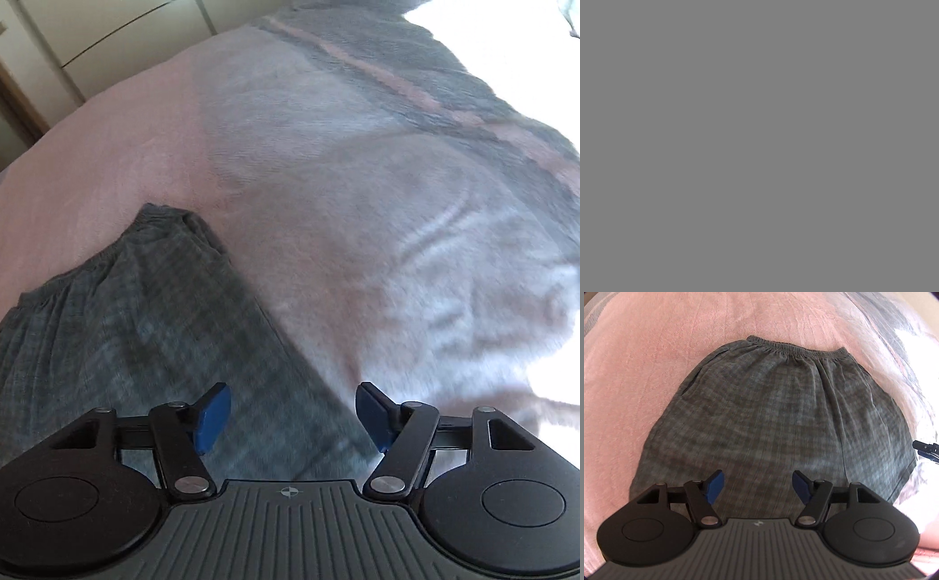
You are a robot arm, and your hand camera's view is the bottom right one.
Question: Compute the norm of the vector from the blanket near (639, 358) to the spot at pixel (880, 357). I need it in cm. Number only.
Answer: 63.0

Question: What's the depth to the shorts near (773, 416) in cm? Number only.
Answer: 22.1

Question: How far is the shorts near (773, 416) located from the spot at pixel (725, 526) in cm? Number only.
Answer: 17.8

